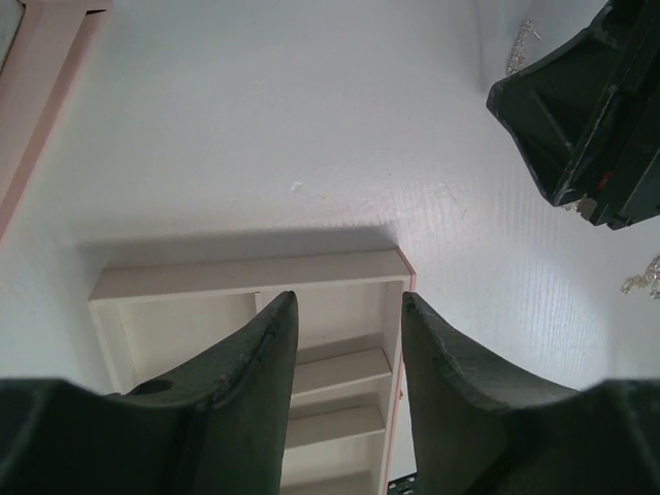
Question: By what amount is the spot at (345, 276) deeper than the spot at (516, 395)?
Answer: Just about 17.8 centimeters.

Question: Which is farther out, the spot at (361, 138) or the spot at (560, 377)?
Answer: The spot at (560, 377) lies farther out.

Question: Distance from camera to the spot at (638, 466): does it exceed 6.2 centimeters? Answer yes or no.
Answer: no

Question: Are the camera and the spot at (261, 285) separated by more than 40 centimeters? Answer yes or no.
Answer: no

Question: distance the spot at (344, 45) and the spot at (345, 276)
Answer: Somewhere around 11.5 centimeters.

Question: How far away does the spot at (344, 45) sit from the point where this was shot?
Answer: I'd say 20.8 centimeters.

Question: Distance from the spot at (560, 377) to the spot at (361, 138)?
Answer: roughly 27.5 centimeters

